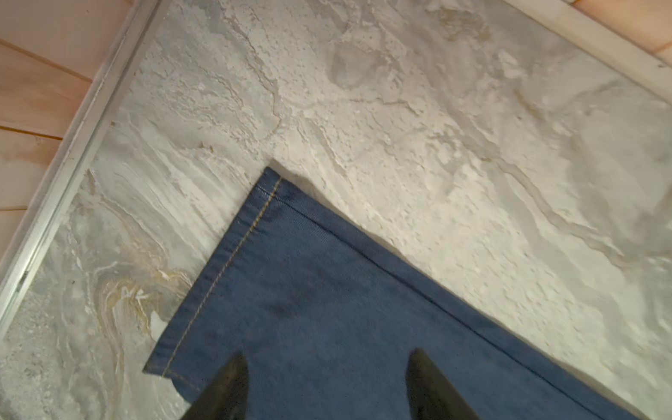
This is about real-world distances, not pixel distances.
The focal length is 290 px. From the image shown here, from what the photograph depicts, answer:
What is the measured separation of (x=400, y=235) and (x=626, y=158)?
0.158 m

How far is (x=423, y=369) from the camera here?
0.273ft

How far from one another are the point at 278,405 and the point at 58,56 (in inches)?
11.05

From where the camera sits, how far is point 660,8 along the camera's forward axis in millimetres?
167

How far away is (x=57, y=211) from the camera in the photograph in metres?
0.205

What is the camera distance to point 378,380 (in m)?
0.211

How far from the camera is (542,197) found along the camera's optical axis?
20.1cm

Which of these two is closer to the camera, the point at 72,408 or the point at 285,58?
the point at 285,58

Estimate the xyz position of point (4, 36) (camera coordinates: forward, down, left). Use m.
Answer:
(0.165, -0.099, 0.201)

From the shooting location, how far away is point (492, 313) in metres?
0.207

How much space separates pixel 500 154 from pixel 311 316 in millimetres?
168

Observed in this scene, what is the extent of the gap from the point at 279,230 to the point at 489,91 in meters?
0.170

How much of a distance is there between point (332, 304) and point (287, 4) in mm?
198

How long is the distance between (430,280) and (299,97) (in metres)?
0.151

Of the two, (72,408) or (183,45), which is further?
(72,408)

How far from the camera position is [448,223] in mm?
203

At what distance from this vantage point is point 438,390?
0.247 ft

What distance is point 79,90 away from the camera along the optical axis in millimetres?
217

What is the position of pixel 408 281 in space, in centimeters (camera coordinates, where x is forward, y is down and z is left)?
(20.6, 4.7, -5.0)

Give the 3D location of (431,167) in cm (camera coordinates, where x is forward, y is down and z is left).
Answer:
(20.0, -2.8, -6.5)
